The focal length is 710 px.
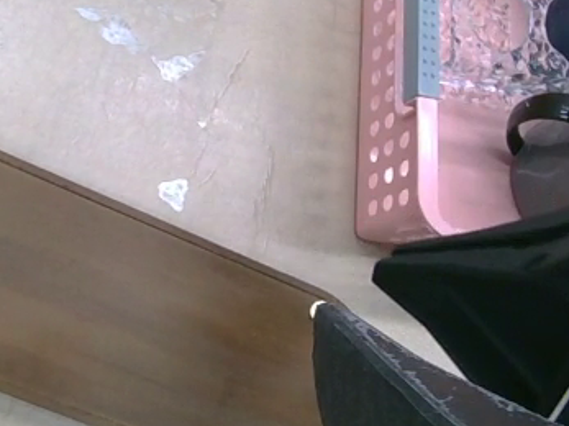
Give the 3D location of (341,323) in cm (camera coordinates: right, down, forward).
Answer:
(0.9, 1.9, 12.8)

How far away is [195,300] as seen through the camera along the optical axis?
34.2cm

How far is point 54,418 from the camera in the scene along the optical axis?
1.091 ft

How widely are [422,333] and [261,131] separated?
148mm

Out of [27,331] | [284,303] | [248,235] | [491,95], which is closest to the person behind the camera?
[27,331]

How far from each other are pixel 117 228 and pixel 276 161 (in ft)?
0.36

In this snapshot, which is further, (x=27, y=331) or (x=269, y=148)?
(x=269, y=148)

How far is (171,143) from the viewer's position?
376 mm

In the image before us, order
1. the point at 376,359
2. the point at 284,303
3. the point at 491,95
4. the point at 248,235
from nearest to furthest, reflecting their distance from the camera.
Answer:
the point at 376,359 < the point at 284,303 < the point at 248,235 < the point at 491,95

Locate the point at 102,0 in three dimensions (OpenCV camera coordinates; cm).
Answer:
(-9.9, -11.5, 37.1)

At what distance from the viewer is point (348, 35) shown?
1.418ft

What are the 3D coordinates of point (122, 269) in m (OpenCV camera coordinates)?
(-0.077, 0.027, 0.329)

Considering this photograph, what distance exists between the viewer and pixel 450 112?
1.488 ft

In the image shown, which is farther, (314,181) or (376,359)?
(314,181)

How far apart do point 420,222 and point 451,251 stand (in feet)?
0.27

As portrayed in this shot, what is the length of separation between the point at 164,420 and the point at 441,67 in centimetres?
21.8

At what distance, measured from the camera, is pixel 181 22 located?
389mm

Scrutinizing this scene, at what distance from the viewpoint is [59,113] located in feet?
1.16

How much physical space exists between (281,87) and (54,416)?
0.711 ft

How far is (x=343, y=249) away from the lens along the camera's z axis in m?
0.41

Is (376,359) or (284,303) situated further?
(284,303)

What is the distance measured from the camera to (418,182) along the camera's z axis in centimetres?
33.5

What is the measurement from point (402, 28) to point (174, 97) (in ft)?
0.41
